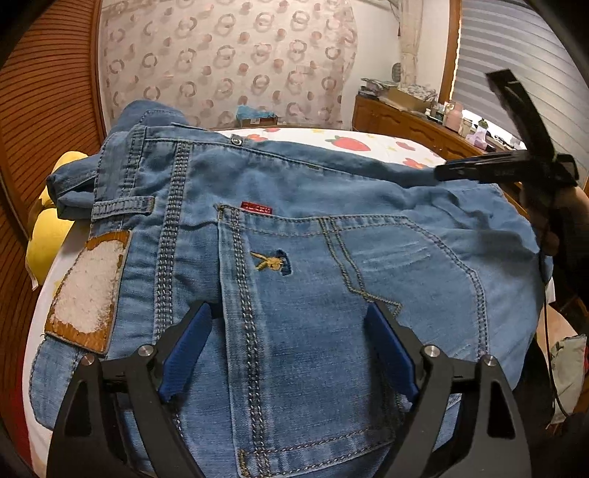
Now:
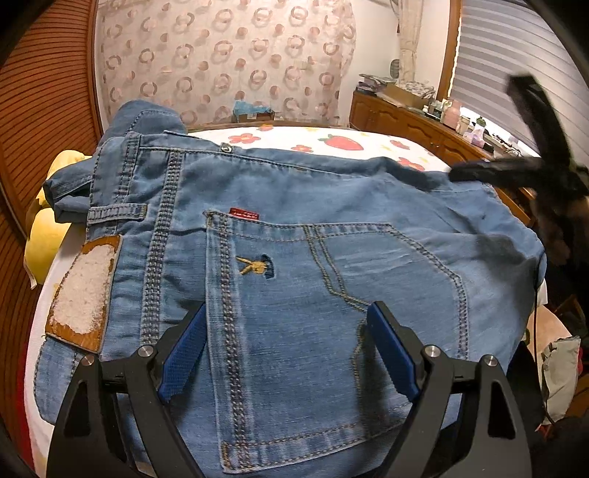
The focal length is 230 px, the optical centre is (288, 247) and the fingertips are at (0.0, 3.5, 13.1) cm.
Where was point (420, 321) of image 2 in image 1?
[437, 318]
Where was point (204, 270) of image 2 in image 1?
[217, 266]
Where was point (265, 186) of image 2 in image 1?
[277, 182]
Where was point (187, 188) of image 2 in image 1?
[196, 179]
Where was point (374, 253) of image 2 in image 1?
[392, 247]
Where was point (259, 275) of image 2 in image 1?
[275, 271]
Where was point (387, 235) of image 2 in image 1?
[404, 228]
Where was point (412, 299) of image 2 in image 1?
[429, 295]
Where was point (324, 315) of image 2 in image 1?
[344, 314]
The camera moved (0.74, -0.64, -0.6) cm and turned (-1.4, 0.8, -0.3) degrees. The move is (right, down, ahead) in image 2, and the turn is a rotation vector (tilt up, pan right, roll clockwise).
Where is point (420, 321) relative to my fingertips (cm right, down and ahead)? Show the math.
Same point in image 1: (437, 318)
Lens distortion: too large to triangulate
Estimated depth ≈ 11.1 cm
Right of the camera ≈ 7.6 cm
Down from the camera ≈ 4.2 cm
From the fingertips = (right, down, depth) − fingertips = (7.6, 4.2, 11.1) − (0.0, 3.5, 13.1) = (7.6, 0.7, -2.0) cm
Between the fingers? no
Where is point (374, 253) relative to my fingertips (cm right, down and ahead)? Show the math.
Same point in image 1: (392, 247)
Lens distortion: too large to triangulate
Estimated depth ≈ 14.2 cm
Right of the camera ≈ 5.6 cm
Down from the camera ≈ 0.4 cm
From the fingertips = (right, down, depth) − fingertips = (5.6, 0.4, 14.2) − (0.0, 3.5, 13.1) = (5.6, -3.1, 1.1) cm
Between the fingers? no
